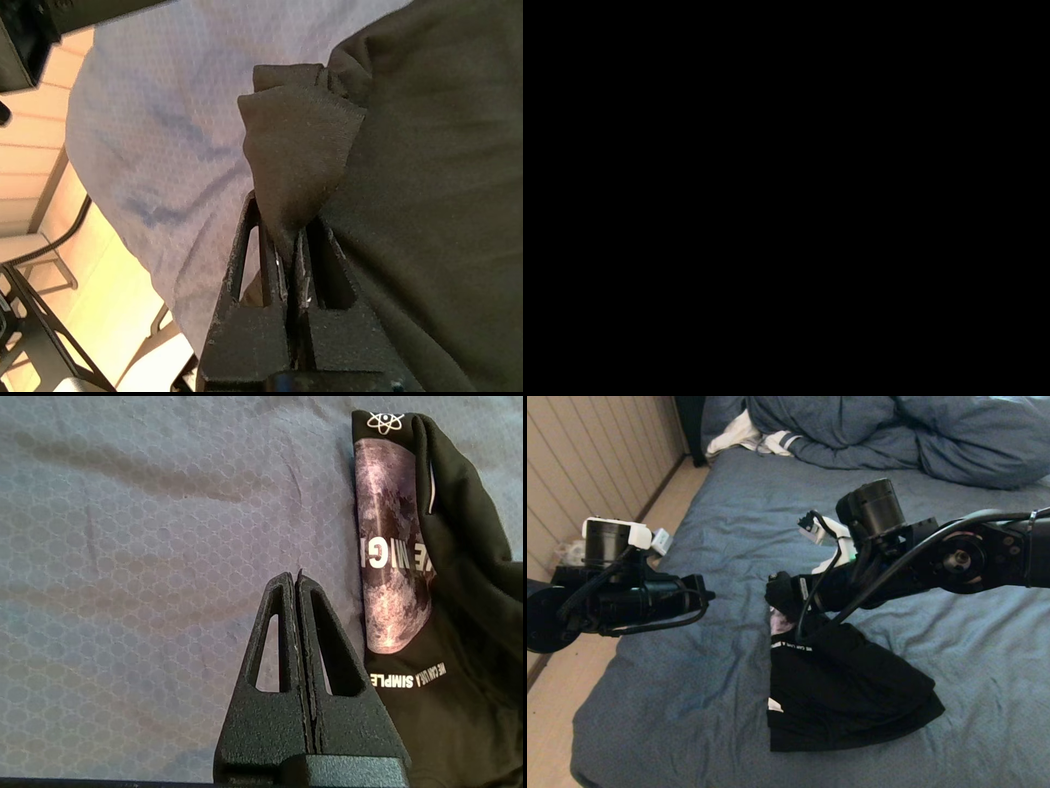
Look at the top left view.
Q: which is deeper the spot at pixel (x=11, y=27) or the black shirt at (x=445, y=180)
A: black shirt at (x=445, y=180)
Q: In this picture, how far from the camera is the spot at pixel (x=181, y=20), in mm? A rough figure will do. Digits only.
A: 285
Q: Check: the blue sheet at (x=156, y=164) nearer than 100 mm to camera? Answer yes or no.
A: No.
